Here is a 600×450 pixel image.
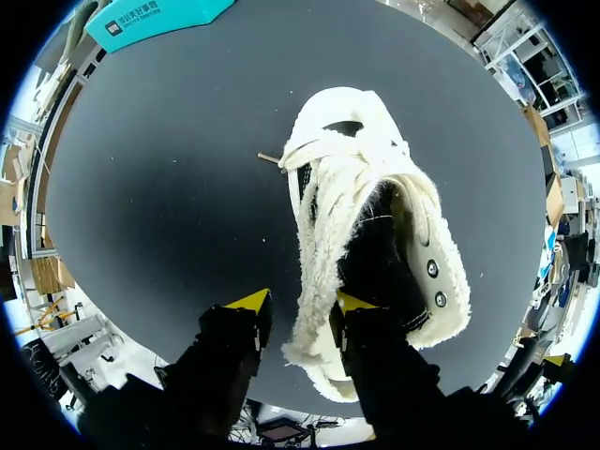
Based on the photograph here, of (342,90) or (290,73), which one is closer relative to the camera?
(342,90)

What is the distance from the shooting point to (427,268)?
8.6cm

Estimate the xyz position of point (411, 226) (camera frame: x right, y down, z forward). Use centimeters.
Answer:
(5.9, 0.4, 9.6)

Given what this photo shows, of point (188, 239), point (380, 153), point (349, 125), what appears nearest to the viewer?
point (380, 153)

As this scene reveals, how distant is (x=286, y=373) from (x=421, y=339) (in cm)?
14.9

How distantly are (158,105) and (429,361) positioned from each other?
18.26 inches

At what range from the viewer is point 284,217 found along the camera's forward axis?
0.163m

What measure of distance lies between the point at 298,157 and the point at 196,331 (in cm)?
19.1

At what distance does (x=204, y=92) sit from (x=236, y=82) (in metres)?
0.037

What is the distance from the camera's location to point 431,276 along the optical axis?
0.082 m

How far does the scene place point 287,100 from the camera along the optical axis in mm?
165

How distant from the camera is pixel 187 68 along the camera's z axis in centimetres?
16.2

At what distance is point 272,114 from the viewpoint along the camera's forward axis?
0.164 m

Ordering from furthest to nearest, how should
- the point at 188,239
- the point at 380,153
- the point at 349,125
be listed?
the point at 188,239 > the point at 349,125 > the point at 380,153

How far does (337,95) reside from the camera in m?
0.116

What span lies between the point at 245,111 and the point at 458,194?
243 mm

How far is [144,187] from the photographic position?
0.520 ft

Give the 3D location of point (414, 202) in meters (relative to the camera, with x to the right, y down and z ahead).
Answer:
(0.056, -0.009, 0.087)

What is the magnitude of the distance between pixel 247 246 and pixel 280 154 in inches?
3.28

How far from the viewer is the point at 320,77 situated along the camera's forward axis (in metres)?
0.166

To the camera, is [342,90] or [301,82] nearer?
[342,90]

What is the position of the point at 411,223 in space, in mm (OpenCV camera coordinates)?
(59, 2, 96)
